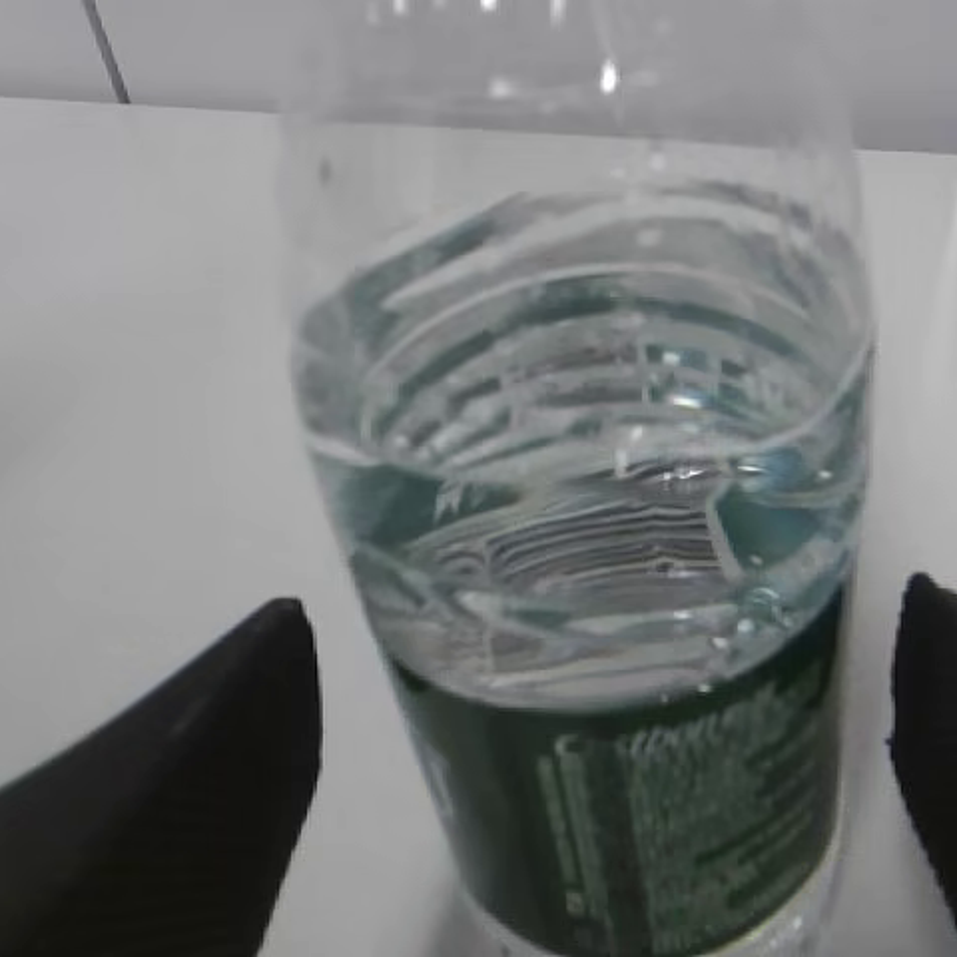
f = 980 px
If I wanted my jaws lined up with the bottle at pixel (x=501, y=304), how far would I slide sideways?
left by 2.9 cm

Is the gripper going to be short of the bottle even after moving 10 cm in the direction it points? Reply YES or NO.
YES

